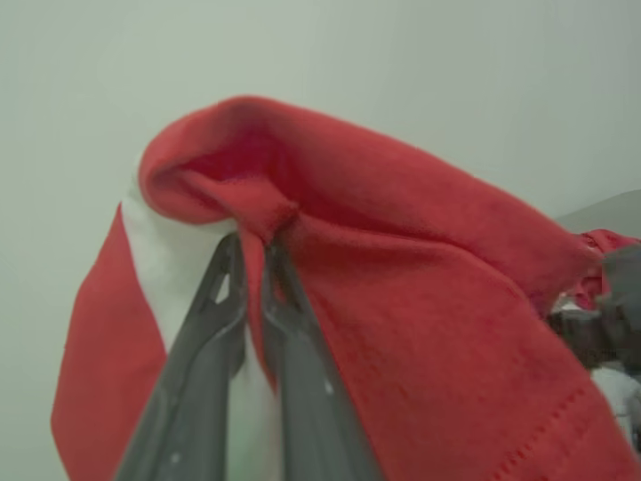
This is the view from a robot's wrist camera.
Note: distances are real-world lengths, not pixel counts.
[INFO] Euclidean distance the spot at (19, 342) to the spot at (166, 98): 375 millimeters
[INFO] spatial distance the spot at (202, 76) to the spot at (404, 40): 297 millimeters
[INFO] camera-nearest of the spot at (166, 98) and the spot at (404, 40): the spot at (166, 98)
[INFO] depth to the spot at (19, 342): 500 millimeters
